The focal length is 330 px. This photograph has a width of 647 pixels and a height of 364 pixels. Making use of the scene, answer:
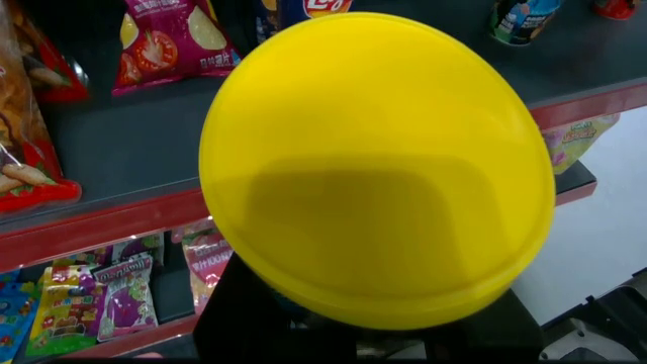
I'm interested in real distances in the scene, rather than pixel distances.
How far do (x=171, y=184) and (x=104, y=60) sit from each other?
25.1 centimetres

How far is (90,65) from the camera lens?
0.432 meters

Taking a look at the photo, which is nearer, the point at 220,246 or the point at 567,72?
the point at 567,72

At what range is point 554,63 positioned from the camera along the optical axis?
1.562ft

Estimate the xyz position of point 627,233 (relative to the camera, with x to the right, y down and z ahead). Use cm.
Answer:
(134.2, 20.6, 146.8)

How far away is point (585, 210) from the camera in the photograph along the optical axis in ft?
4.958

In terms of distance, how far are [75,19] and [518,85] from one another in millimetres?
594

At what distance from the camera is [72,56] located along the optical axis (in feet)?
1.439

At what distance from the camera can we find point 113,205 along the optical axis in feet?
1.004

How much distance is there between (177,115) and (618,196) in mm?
1960

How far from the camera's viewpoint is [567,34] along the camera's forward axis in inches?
20.77

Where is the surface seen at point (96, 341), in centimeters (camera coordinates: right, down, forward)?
(-42.0, 28.6, 60.9)

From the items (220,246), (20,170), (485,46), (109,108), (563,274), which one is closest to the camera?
(20,170)

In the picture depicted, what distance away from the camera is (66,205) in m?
0.302

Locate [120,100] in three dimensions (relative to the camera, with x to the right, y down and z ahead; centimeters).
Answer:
(-24.5, -10.3, 39.8)

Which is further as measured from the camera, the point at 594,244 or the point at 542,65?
the point at 594,244

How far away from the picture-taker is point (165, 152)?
1.138 feet

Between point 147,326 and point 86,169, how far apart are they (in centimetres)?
41.3

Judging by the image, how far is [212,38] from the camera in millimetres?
395

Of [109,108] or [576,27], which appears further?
[576,27]

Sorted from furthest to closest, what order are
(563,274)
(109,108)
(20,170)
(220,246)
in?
1. (563,274)
2. (220,246)
3. (109,108)
4. (20,170)

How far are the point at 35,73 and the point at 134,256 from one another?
419 millimetres

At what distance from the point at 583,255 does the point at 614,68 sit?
1.229 metres
